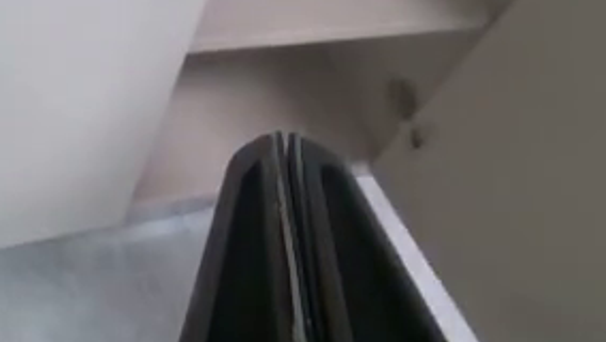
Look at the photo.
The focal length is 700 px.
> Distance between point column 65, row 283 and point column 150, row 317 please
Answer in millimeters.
116 millimeters
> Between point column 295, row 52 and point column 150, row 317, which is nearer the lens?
point column 150, row 317
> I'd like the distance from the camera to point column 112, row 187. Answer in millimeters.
709 millimeters
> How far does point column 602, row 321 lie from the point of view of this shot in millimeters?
775 millimeters
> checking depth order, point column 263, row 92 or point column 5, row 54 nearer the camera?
point column 5, row 54
